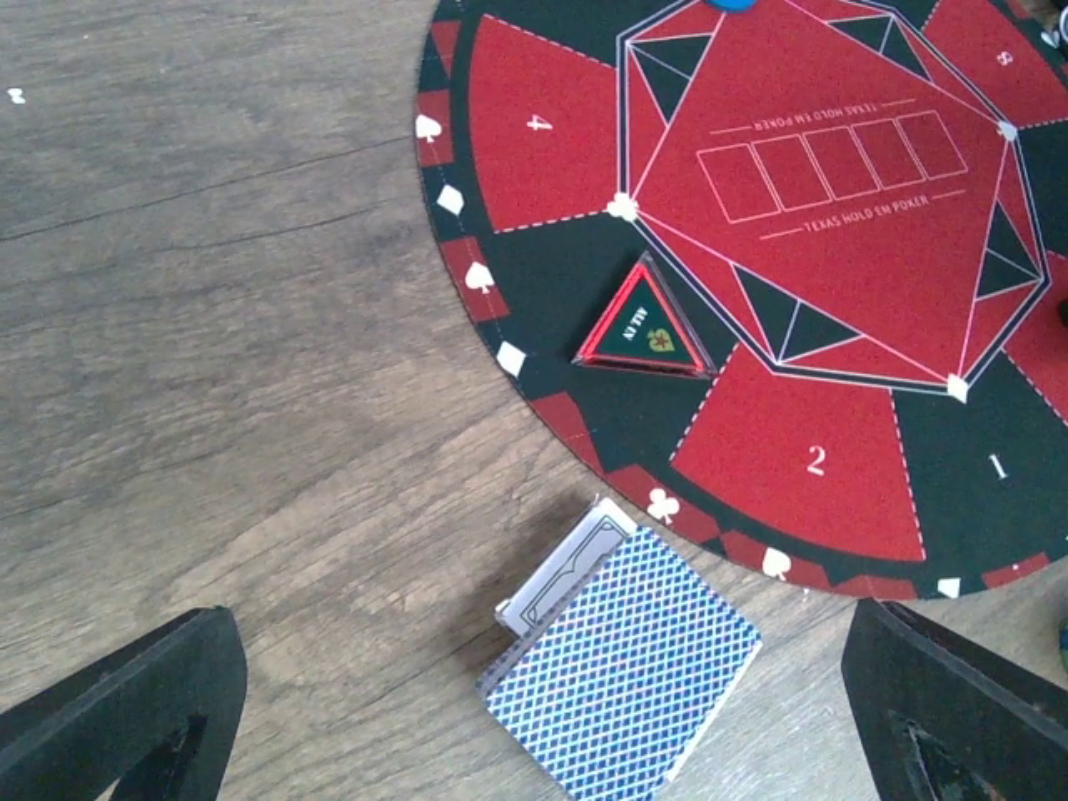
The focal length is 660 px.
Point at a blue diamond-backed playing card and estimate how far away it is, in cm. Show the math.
Location: (609, 691)
Opposite edges: (540, 764), (714, 590)
Span in the image = √((714 - 540)² + (764 - 590)²) = 246 px
Physical span ≈ 8.7 cm
Depth = focal length · physical span / span in the image = 660 · 8.7 / 246 = 23.3 cm
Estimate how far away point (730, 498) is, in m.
0.301
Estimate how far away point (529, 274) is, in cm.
31.1
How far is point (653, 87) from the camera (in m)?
0.364
